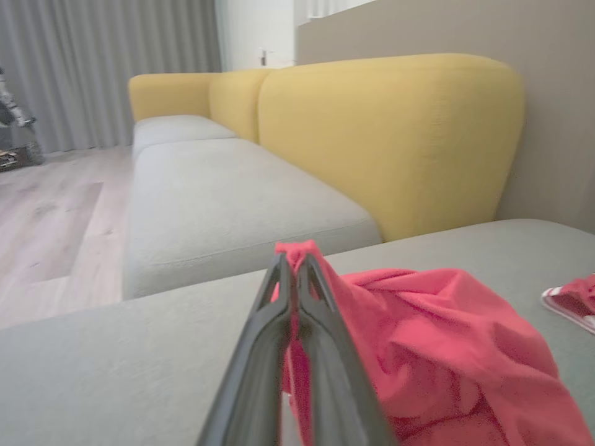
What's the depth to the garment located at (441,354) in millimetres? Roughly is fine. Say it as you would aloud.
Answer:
one hundred thirty-three millimetres
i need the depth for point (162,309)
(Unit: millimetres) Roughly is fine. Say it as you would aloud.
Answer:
three hundred sixty-six millimetres
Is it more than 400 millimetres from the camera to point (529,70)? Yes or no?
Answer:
yes
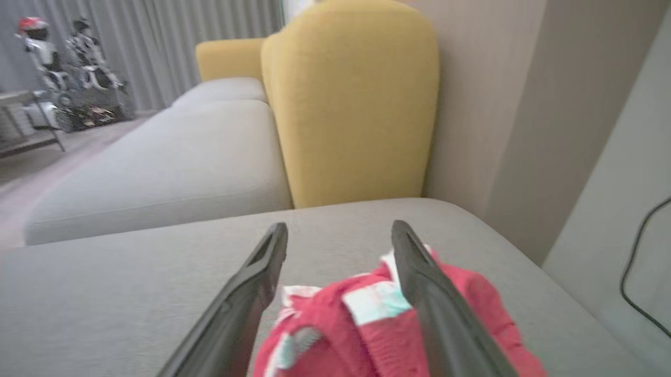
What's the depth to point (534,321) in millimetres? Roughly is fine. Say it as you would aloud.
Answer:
two hundred forty-one millimetres
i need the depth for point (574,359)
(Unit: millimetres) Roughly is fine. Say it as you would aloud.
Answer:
two hundred eight millimetres
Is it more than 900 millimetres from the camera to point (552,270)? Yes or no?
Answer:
no
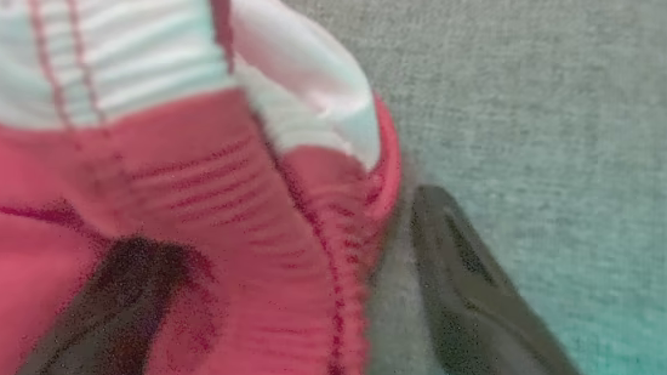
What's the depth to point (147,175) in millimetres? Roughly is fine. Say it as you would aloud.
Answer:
fifty-nine millimetres
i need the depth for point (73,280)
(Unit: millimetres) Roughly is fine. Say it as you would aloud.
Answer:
eighty-nine millimetres
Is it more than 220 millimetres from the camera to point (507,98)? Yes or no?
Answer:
no
